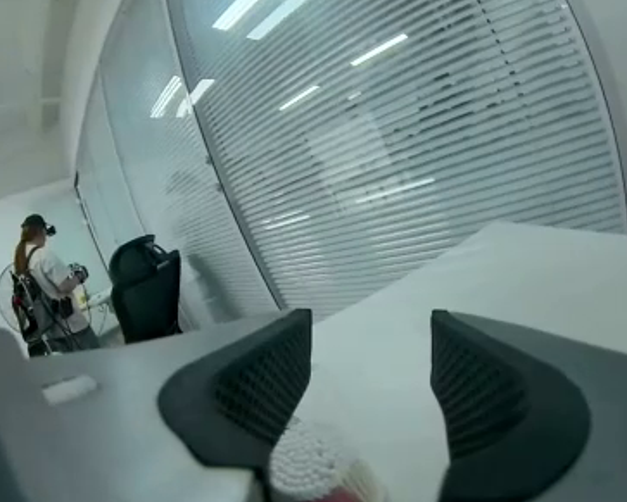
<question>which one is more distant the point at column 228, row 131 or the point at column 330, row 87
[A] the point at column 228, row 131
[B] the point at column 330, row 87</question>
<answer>A</answer>
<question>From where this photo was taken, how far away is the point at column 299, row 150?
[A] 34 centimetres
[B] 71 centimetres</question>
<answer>B</answer>
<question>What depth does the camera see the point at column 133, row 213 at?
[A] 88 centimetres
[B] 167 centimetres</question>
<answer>B</answer>
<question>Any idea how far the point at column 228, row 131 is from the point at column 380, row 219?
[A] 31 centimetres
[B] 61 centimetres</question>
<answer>B</answer>
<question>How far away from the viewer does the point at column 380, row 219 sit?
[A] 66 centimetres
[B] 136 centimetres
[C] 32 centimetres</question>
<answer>A</answer>
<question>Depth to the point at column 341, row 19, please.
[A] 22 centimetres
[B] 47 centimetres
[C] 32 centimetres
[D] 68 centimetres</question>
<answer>B</answer>
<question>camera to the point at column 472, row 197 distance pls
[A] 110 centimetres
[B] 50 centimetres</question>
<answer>B</answer>
